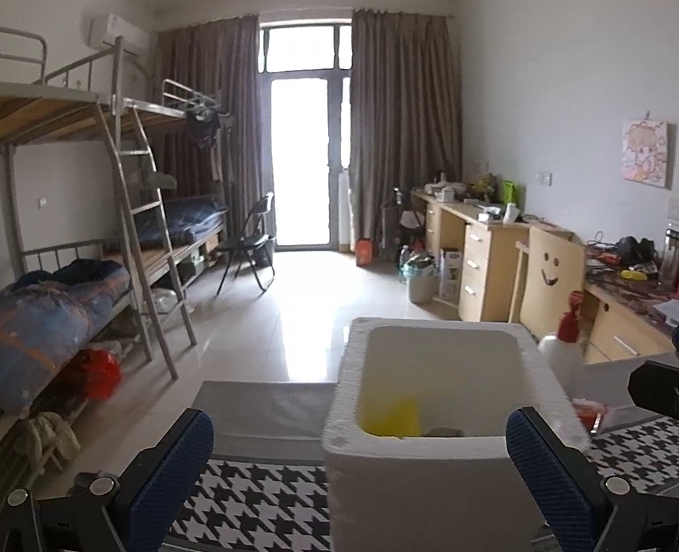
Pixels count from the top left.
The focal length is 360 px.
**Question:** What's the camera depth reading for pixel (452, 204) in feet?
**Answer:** Roughly 8.4 ft.

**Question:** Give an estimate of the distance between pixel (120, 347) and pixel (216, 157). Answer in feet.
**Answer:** They're about 6.6 ft apart.

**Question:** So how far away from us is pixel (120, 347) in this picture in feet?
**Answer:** Roughly 5.8 ft from the viewpoint.

